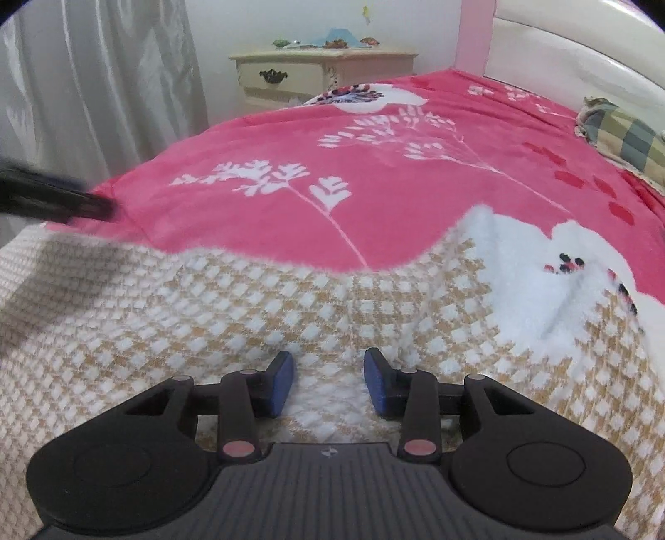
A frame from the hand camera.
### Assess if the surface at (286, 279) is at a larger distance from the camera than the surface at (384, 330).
Yes

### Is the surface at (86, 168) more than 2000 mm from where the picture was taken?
No

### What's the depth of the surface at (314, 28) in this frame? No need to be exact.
859 mm

